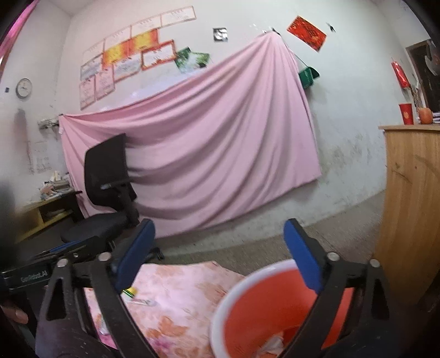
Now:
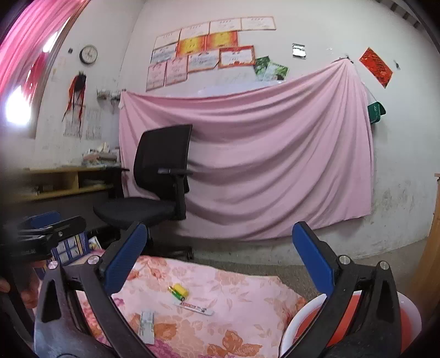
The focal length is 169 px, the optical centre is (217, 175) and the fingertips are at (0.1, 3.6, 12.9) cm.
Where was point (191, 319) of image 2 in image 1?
[138, 310]
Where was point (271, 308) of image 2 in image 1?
[201, 292]
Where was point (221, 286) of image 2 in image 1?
[161, 279]
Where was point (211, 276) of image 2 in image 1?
[152, 272]
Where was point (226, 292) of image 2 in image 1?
[164, 284]
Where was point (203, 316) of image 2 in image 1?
[147, 307]
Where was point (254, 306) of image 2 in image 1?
[186, 292]
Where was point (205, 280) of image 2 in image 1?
[148, 276]
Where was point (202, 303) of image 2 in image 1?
[147, 297]
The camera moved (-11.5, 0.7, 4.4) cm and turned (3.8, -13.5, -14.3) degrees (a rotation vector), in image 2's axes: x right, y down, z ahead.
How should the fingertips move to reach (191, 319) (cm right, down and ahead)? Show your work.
Same point in image 1: (138, 310)
Lens distortion: too large to triangulate
Depth ≈ 19.1 cm
Right of the camera ≈ -4.1 cm
Down from the camera ≈ 22.4 cm
Offset = (right, down, depth) - fingertips = (-4.1, 22.4, 19.1) - (0.1, 3.6, 12.9) = (-4.2, 18.8, 6.2) cm
Would closing now pinch that exact spot? no
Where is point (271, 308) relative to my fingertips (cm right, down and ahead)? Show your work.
Same point in image 1: (201, 292)
Lens distortion: too large to triangulate
Depth ≈ 20.8 cm
Right of the camera ≈ 9.1 cm
Down from the camera ≈ 22.2 cm
Offset = (right, down, depth) - fingertips = (9.1, 22.2, 20.8) - (0.1, 3.6, 12.9) = (9.0, 18.6, 7.9) cm
Would closing now pinch that exact spot? no
